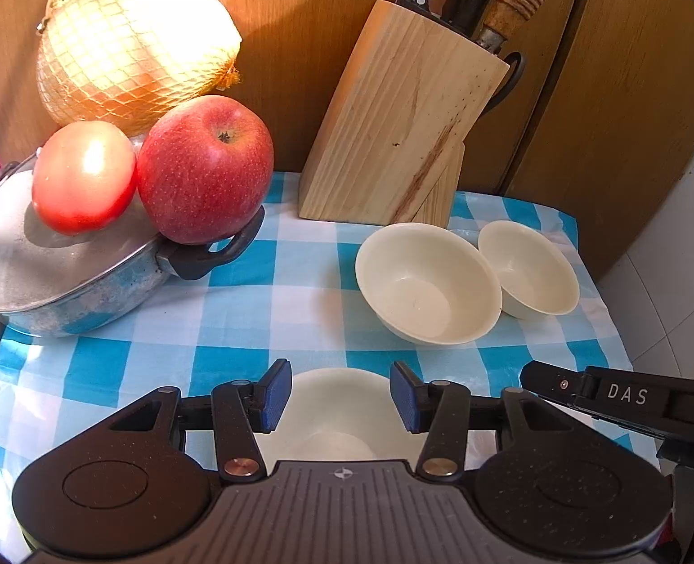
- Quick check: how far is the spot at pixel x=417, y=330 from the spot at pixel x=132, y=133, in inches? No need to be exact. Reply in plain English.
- The Euclidean distance from the spot at pixel x=417, y=330 to the spot at pixel x=132, y=133 measures 11 in.
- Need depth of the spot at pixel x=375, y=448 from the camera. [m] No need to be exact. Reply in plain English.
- From where the picture was taken, the spot at pixel x=375, y=448 is about 0.19 m away.
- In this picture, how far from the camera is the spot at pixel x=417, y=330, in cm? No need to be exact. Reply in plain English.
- Looking through the camera, the spot at pixel x=417, y=330 is about 26 cm away.
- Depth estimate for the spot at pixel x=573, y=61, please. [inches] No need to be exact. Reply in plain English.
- In camera coordinates, the spot at pixel x=573, y=61 has a depth of 10 in.
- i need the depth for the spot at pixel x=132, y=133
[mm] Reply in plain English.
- The spot at pixel x=132, y=133 lies at roughly 193 mm from the camera.
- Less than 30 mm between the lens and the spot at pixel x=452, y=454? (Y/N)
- N
